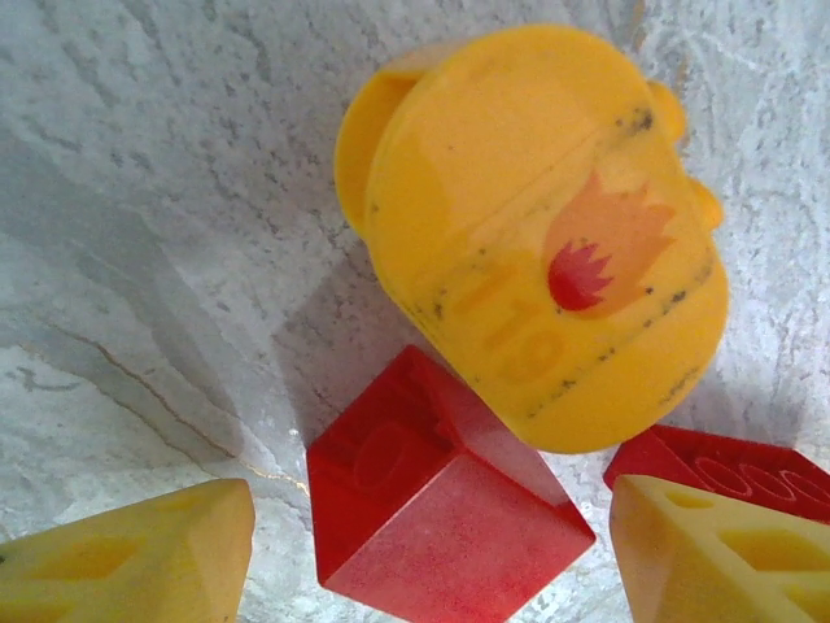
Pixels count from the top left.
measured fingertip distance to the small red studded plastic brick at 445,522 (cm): 1.7
